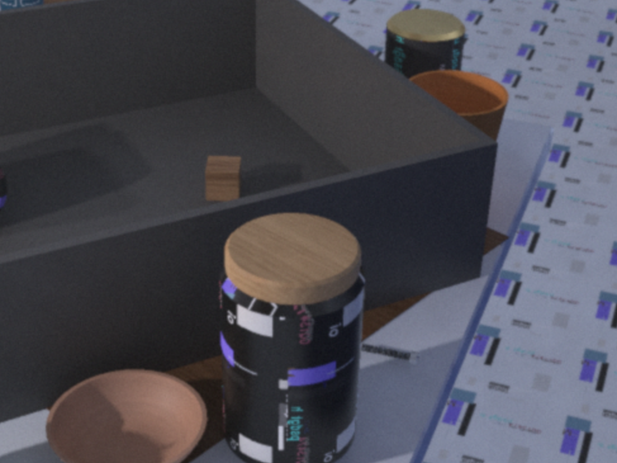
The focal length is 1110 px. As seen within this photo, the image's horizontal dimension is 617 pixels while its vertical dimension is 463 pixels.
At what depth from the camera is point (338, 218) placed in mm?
783

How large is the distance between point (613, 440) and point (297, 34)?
1003 mm

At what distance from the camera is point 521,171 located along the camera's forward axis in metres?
1.037

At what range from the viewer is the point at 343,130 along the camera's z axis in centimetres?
101.7

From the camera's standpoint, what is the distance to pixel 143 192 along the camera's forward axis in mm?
981

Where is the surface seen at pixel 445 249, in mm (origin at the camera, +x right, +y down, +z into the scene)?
(105, 14, 850)

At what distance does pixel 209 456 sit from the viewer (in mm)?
705

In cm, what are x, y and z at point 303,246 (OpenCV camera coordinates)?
(-0.3, 0.9, 64.6)

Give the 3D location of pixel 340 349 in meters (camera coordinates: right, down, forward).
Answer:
(0.018, 0.069, 0.645)

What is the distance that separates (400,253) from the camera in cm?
82.9

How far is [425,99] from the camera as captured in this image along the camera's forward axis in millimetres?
882

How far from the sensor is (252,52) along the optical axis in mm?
1149

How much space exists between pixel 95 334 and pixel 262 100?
1.538 ft

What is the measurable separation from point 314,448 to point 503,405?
120.2 centimetres

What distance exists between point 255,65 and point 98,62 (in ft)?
0.551

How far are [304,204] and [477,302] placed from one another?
178 millimetres

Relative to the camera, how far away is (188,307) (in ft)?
2.482
